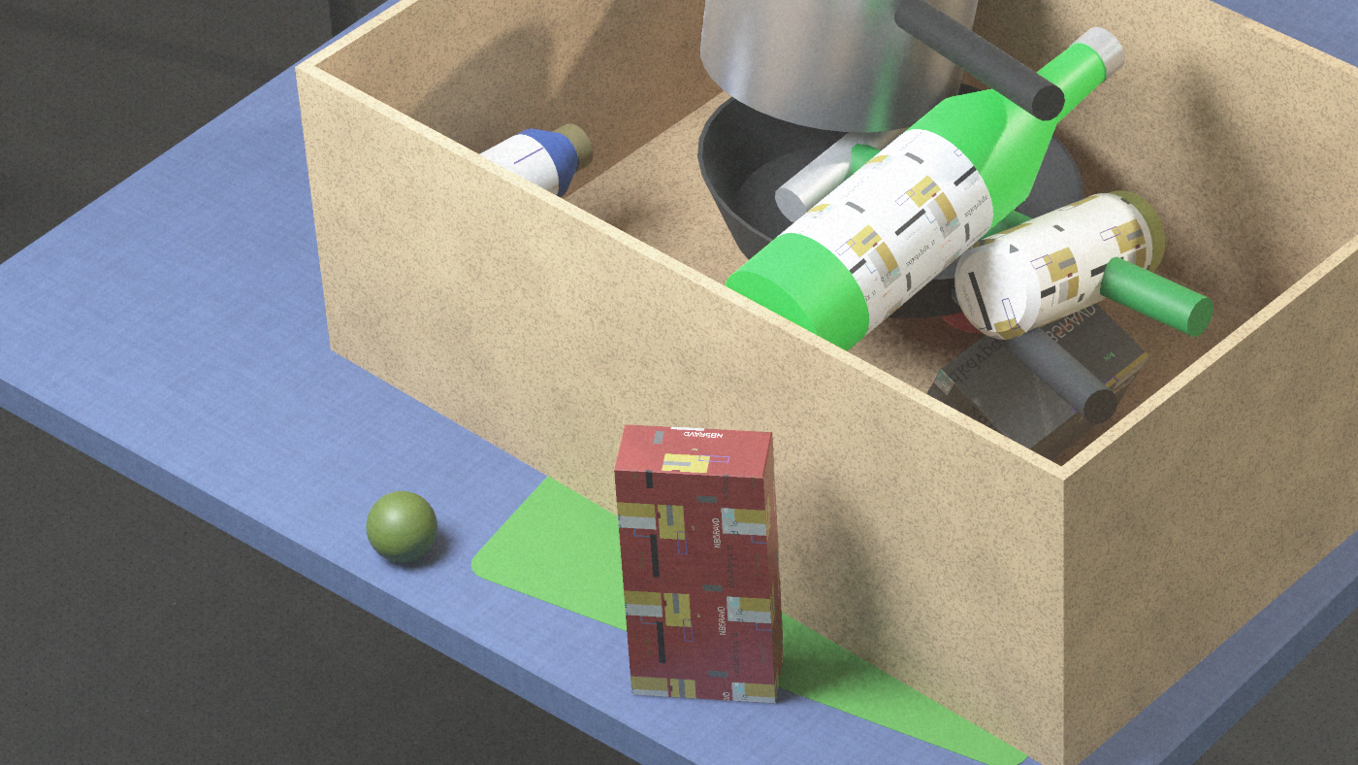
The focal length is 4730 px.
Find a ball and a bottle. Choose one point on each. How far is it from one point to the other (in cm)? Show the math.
Ball: pixel (402, 526), depth ≈ 280.8 cm
Bottle: pixel (916, 205), depth ≈ 271.0 cm
Offset in the image plane ≈ 35.4 cm
Depth offset = 280.8 - 271.0 = 9.8 cm
Distance = √(offset in the image plane² + depth offset²) = √(35.4² + 9.8²) = 36.7 cm
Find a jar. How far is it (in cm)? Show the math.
Position in the image: (1054, 262)
Opposite edges: (1040, 217), (1080, 309)
Apparent size = √((1080 - 1040)² + (309 - 217)²) = 100 px
Actual size ≈ 5.9 cm
Distance from the camera = focal length · actual size / apparent size = 4730 · 5.9 / 100 = 279.1 cm
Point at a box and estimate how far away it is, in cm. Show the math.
Position in the image: (700, 562)
Opposite edges: (622, 567), (778, 559)
Apparent size = √((778 - 622)² + (567 - 559)²) = 156 px
Actual size ≈ 8.9 cm
Distance from the camera = focal length · actual size / apparent size = 4730 · 8.9 / 156 = 269.9 cm
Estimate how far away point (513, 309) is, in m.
2.823
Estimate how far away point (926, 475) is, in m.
2.613
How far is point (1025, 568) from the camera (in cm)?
259.1
